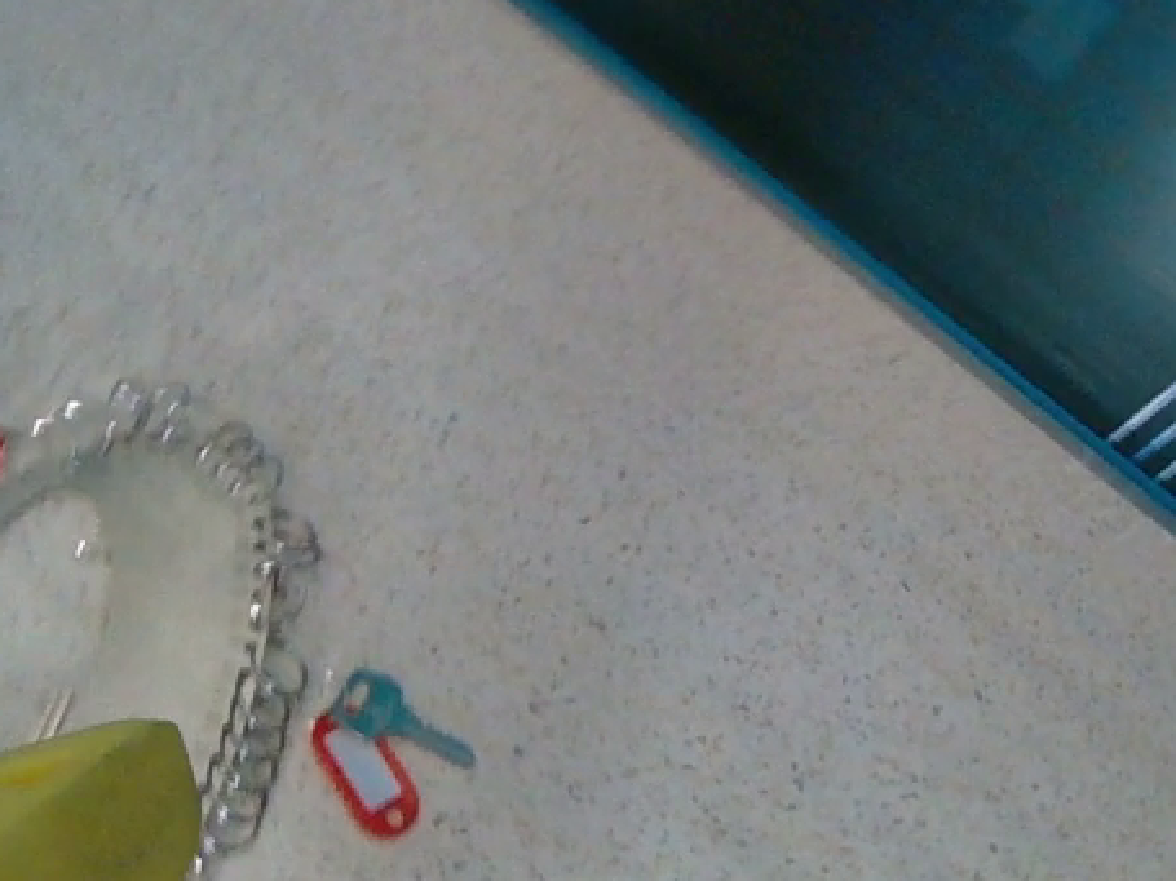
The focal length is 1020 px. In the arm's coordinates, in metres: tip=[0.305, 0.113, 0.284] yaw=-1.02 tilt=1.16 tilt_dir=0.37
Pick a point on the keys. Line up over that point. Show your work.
Keys: pixel (370, 755)
Where the gripper would land: below the image
Gap right in the image ≈ -0.005 m
Gap up in the image ≈ 0.086 m
Image right, in the arm's axes = (cos(yaw), sin(yaw)) = (cos(-1.02), sin(-1.02)) = (0.523, -0.852)
Image up, in the arm's axes = (-sin(yaw), cos(yaw)) = (0.852, 0.523)
Move = gap right × image right + gap up × image up = -0.005 × (0.523, -0.852) + 0.086 × (0.852, 0.523) = (0.071, 0.049) m
New position = tip + move = (0.305, 0.113) + (0.071, 0.049) = (0.376, 0.162) m
Length of the move = √(0.071² + 0.049²) = 0.086 m
Lined up already (within 0.02 m)? 0.086 ≥ 0.02, so no
